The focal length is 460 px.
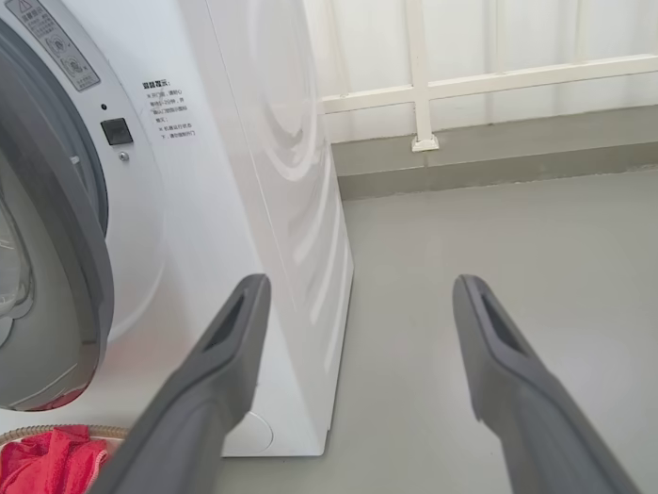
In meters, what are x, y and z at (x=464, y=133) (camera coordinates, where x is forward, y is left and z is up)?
(1.385, -0.408, 0.342)

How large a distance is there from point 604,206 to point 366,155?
64.9 centimetres

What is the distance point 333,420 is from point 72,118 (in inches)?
20.23

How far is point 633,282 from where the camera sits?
80.8 centimetres

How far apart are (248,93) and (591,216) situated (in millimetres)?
880

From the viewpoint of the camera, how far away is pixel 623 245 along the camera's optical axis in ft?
2.96

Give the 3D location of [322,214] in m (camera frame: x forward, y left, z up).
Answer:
(0.716, 0.011, 0.050)

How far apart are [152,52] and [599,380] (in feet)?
2.27

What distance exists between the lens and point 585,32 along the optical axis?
1.16m

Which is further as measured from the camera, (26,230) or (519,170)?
(519,170)

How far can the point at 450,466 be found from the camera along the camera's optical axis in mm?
586

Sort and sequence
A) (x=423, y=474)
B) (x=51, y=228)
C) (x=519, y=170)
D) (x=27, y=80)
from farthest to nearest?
(x=519, y=170)
(x=423, y=474)
(x=27, y=80)
(x=51, y=228)

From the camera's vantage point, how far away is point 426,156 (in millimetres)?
1284

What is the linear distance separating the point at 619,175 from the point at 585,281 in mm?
473

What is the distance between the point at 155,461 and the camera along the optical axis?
0.217ft

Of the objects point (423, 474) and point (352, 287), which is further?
point (352, 287)

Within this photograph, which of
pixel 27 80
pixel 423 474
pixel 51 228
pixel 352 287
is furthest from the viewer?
pixel 352 287

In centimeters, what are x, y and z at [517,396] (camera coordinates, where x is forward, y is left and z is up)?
(7.7, -3.2, -2.5)

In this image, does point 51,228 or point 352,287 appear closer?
point 51,228

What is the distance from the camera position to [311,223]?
649 millimetres

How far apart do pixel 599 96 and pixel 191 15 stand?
1.34 m

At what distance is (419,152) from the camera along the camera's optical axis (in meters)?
1.31

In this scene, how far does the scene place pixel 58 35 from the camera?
14.54 inches
